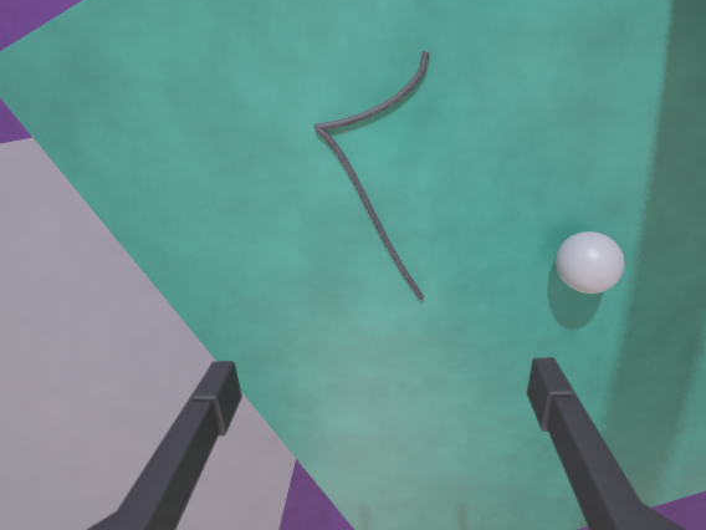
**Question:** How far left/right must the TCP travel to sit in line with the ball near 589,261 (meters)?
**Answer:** Right: 0.172 m

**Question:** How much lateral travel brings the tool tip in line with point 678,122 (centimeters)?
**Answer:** Right: 25.4 cm

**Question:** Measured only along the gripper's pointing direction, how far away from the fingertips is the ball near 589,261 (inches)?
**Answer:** 7.8 in

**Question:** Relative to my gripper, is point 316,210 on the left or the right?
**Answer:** Left

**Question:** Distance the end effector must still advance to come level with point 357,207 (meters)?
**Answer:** 0.250 m

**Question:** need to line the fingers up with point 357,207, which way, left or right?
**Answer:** Left

